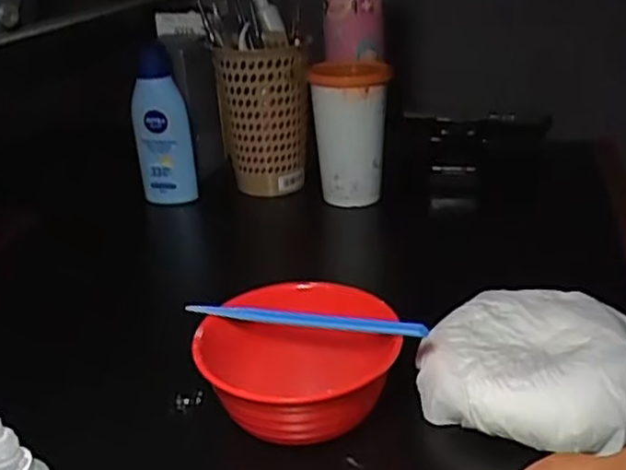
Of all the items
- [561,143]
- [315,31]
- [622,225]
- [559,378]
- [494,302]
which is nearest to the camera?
[559,378]

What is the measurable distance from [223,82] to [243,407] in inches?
15.16

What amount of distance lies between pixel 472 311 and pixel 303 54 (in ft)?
1.114

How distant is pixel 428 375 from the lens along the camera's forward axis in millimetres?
391

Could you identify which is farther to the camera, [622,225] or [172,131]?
[622,225]

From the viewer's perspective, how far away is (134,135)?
26.42 inches

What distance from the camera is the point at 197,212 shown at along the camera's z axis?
2.320ft

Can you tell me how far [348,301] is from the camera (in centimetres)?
42.8

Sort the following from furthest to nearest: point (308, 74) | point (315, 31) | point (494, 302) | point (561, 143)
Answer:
point (561, 143) > point (315, 31) > point (308, 74) > point (494, 302)

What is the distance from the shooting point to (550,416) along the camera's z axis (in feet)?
1.139

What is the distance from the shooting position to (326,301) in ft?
1.423

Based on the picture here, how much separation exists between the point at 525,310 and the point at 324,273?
33.8cm

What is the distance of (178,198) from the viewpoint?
69.6 centimetres

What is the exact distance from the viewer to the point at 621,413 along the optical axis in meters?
0.345

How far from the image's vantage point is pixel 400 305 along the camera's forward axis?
30.08 inches

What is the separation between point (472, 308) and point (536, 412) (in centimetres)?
8.8

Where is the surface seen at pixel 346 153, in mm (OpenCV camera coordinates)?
(31, -74, 645)

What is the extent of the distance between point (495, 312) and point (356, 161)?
267 millimetres

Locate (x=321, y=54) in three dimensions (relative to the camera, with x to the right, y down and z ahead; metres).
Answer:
(0.009, -0.184, 0.725)

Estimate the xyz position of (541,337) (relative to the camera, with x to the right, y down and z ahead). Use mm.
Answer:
(131, 59, 400)

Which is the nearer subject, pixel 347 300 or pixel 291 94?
pixel 347 300

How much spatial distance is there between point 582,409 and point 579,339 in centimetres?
5.3
